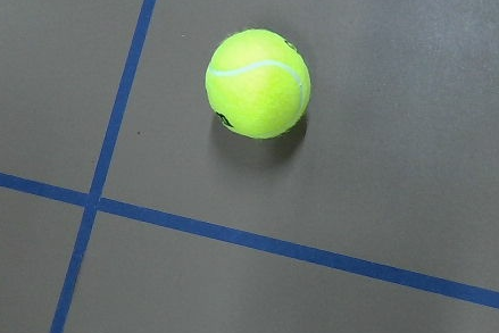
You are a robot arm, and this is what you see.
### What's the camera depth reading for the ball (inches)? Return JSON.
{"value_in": 12.2}

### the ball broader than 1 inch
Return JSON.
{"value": true}

